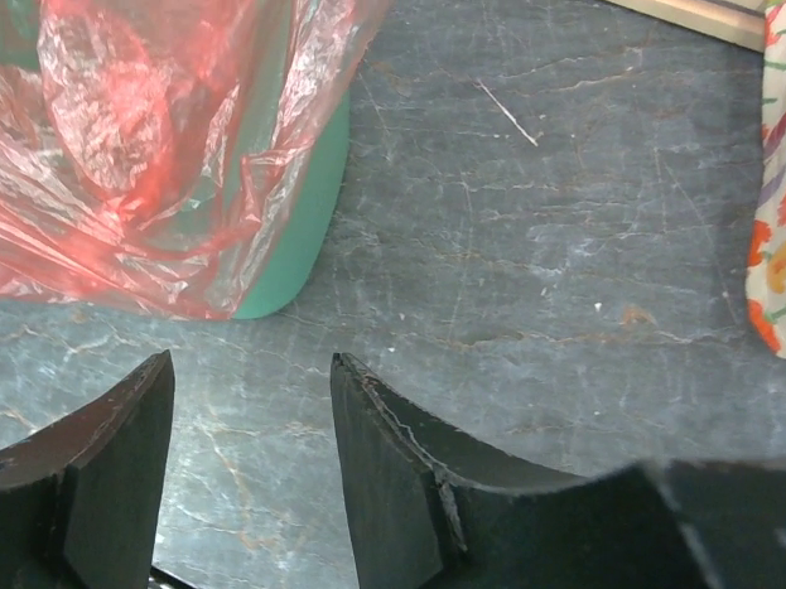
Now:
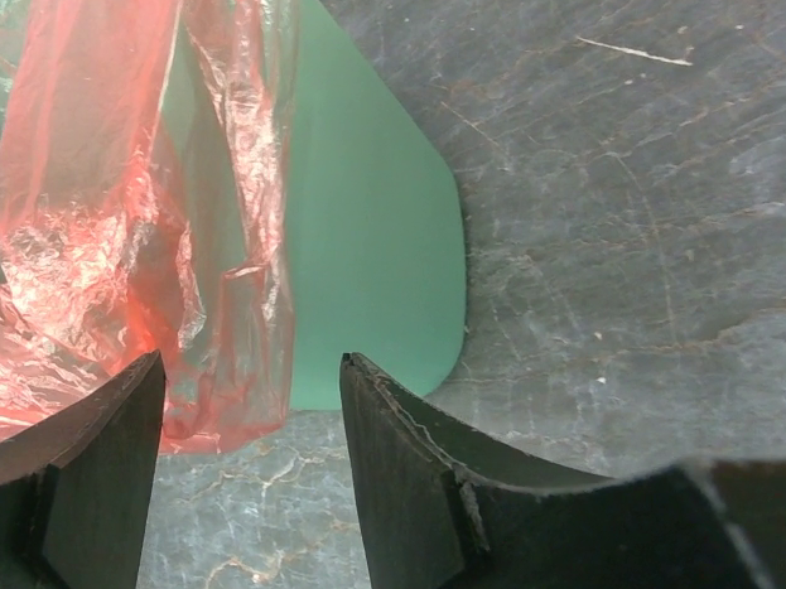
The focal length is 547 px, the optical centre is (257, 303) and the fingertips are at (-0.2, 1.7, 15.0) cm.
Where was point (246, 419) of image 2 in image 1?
[203, 296]
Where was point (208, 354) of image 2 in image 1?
[207, 223]
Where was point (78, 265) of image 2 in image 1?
[119, 82]
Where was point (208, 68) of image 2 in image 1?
out of view
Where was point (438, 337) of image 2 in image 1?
[295, 275]
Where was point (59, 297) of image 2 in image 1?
[88, 106]
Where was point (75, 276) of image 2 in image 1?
[111, 91]
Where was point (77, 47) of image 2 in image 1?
out of view
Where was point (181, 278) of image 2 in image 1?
[208, 141]
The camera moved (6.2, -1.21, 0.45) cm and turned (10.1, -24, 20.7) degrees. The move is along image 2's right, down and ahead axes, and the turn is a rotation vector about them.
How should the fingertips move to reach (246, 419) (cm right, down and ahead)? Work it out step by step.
In image 1: (203, 296)
Lens distortion: small
Without the rotation = (203, 296) rotated by (-10.1, 24, -20.7) degrees = (454, 372)
Parallax in x = 454 − 246 = 208 px
Pixels from centre = 454 − 257 = 197 px
Depth = (focal length × move right − pixels from centre × move ahead) / parallax = (547 × 6.2 − 197 × 0.45) / 208 = (3391.4 − 88.65) / 208 = 3302.75 / 208 = 15.9 cm
Right of the camera = (x − centre x) × depth / focal length = (246 − 257) × 15.9 / 547 = -0.3 cm
Down from the camera = (y − centre y) × depth / focal length = (419 − 303) × 15.9 / 547 = 3.4 cm
From the fingertips = (right, down, depth) − fingertips = (-0.3, 3.4, 15.9) − (-0.2, 1.7, 15.0) = (-0.1, 1.7, 0.9) cm
If I closed now, would that point be between the fingertips? no
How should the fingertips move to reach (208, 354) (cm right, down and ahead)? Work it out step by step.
In image 1: (207, 223)
Lens distortion: small
Without the rotation = (207, 223) rotated by (-10.1, 24, -20.7) degrees = (429, 299)
Parallax in x = 429 − 208 = 221 px
Pixels from centre = 429 − 257 = 172 px
Depth = (focal length × move right − pixels from centre × move ahead) / parallax = (547 × 6.2 − 172 × 0.45) / 221 = (3391.4 − 77.4) / 221 = 3314 / 221 = 15.0 cm
Right of the camera = (x − centre x) × depth / focal length = (208 − 257) × 15.0 / 547 = -1.3 cm
Down from the camera = (y − centre y) × depth / focal length = (354 − 303) × 15.0 / 547 = 1.4 cm
From the fingertips = (right, down, depth) − fingertips = (-1.3, 1.4, 15.0) − (-0.2, 1.7, 15.0) = (-1.1, -0.3, 0.0) cm
If I closed now, would that point be between the fingertips? yes
